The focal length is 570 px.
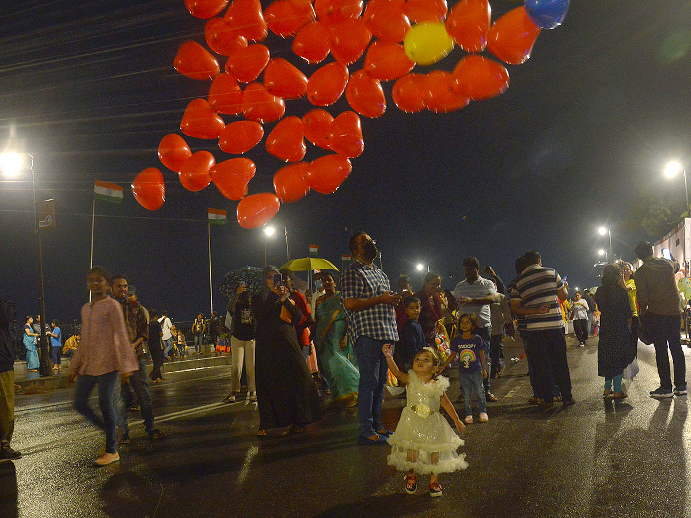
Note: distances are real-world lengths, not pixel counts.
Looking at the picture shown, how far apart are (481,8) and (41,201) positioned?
15181mm

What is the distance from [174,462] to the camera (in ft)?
16.0

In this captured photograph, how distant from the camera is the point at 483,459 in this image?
14.6 feet

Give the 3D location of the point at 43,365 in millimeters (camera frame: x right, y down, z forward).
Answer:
(-8442, 2986, 15867)

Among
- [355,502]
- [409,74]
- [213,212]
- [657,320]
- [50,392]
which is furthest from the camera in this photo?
[213,212]

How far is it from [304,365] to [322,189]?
4.35 metres

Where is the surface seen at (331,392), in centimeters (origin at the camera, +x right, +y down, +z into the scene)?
(-18, 180, 761)

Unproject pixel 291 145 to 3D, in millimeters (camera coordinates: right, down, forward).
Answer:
(-900, -1900, 9484)

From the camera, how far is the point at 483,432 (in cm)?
545

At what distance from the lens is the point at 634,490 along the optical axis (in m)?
3.46

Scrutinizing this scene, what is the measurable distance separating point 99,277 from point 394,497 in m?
3.37

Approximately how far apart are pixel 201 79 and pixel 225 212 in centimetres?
2105

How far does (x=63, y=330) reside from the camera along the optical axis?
2142 cm

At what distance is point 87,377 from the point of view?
5066 millimetres

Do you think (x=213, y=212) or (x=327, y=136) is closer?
(x=327, y=136)

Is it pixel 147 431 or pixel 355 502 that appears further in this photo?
pixel 147 431

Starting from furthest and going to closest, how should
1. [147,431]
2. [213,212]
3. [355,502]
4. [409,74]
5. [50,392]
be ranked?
[213,212] > [50,392] > [409,74] > [147,431] > [355,502]

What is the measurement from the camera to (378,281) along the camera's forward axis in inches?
212

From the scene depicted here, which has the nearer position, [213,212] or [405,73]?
[405,73]

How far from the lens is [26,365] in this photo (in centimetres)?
1750

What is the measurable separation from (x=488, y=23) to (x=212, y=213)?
2296 centimetres

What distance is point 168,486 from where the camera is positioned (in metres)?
4.13

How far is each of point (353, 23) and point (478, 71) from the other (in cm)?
194
